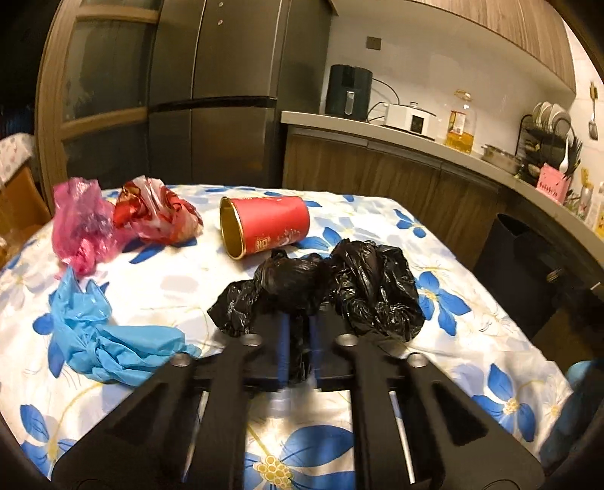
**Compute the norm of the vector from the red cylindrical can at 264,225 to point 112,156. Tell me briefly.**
Just about 45.1 inches.

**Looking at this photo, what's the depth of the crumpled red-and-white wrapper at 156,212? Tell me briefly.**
8.1 inches or so.

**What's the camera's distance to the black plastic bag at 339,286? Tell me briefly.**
It's about 6.2 inches away.

